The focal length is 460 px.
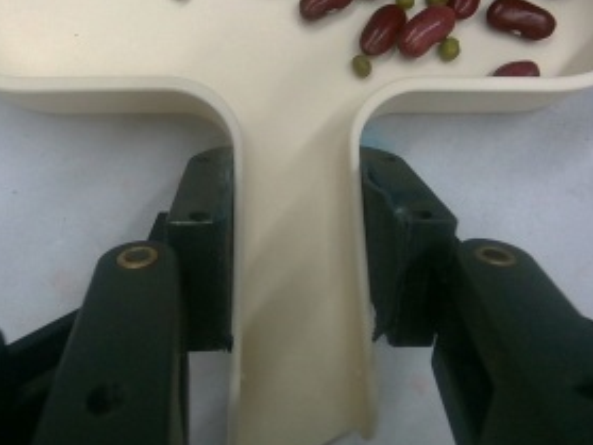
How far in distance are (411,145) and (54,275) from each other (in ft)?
0.297

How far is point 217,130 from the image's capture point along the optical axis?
4.13 inches

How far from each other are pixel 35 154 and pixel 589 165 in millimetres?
138

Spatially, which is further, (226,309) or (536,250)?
(536,250)

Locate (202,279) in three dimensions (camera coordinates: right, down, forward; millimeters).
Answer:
(-14, 8, 66)

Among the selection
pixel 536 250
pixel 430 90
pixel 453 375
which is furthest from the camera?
pixel 536 250

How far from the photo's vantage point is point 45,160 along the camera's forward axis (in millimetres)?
110

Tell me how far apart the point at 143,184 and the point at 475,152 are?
0.082m

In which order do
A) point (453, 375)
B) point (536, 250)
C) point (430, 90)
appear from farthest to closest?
point (536, 250) > point (430, 90) > point (453, 375)

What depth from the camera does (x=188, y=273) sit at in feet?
0.217

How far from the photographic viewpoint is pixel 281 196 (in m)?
0.100

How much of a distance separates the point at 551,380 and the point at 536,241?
0.079 metres

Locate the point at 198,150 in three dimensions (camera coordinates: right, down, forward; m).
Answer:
(-0.023, -0.017, 0.106)

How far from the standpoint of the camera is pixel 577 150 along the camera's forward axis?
0.390 ft

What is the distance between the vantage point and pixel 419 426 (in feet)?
0.345

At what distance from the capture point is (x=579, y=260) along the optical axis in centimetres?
11.4

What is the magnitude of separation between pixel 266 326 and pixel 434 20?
78 mm

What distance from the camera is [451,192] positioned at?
11.5 cm

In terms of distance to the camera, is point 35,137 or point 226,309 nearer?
point 226,309

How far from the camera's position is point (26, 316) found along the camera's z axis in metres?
0.103

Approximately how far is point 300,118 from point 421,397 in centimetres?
6.9

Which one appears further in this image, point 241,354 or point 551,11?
point 551,11

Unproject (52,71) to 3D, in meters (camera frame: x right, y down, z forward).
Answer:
(-0.057, -0.035, 0.103)
